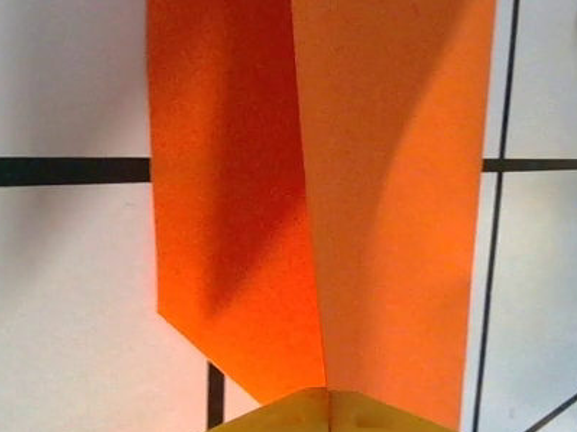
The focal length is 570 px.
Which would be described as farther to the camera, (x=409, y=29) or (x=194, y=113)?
(x=409, y=29)

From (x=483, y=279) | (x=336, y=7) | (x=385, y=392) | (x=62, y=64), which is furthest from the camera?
(x=483, y=279)

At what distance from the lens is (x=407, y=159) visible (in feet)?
0.424

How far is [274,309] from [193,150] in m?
0.034

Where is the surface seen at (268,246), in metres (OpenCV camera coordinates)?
(-0.004, 0.006, 0.105)

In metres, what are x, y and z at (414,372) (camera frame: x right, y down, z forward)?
(0.032, 0.040, 0.144)

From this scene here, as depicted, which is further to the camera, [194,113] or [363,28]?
[363,28]

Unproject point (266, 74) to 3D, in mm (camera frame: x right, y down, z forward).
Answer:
(-4, -24, 99)

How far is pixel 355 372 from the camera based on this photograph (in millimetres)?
125

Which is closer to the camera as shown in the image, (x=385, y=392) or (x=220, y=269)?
(x=220, y=269)

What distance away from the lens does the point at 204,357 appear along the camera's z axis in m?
0.104

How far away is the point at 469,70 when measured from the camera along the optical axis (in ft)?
0.471

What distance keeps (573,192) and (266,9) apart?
0.157 metres

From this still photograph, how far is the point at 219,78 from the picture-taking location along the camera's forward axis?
0.305 feet

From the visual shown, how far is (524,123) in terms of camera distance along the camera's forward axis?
0.172 m

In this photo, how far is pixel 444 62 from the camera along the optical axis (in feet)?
0.442

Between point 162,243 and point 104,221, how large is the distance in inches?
0.41

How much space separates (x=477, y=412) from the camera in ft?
0.588

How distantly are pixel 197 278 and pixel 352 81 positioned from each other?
4.9cm

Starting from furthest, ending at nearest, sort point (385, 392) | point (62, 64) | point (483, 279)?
point (483, 279) > point (385, 392) > point (62, 64)

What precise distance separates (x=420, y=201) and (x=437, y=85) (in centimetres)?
2.8

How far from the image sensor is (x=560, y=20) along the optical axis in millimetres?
179

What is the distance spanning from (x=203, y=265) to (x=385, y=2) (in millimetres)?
66
